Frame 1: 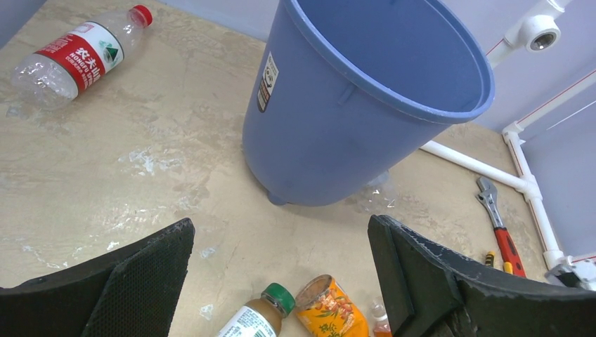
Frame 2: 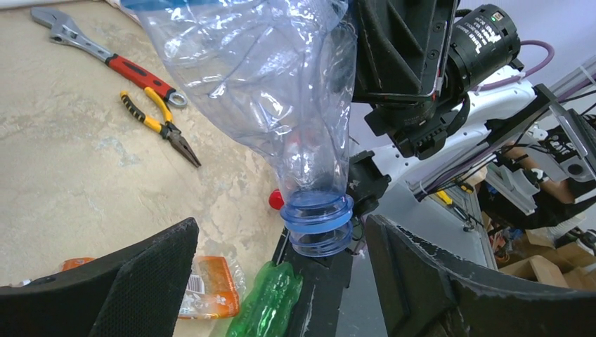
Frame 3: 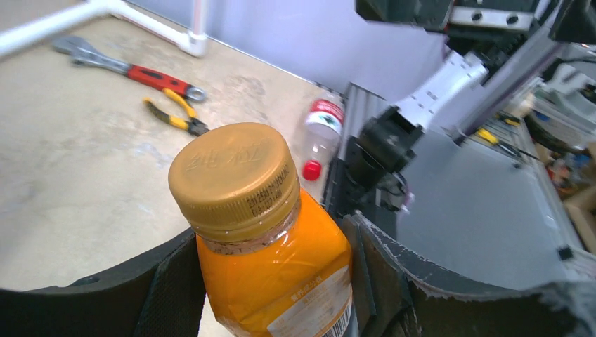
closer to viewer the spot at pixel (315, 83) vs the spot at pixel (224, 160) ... the spot at pixel (224, 160)
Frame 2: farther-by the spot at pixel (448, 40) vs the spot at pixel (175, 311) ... 6 centimetres
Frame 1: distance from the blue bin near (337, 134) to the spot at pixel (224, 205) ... 22 centimetres
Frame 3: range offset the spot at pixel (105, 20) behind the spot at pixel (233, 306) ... 48 centimetres
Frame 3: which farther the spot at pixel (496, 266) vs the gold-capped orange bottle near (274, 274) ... the spot at pixel (496, 266)
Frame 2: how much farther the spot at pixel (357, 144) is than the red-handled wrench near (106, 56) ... 30 centimetres
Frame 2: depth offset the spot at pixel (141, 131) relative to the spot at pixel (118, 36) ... -9 centimetres
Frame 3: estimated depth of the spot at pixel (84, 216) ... 36 centimetres
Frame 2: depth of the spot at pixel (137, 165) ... 42 centimetres
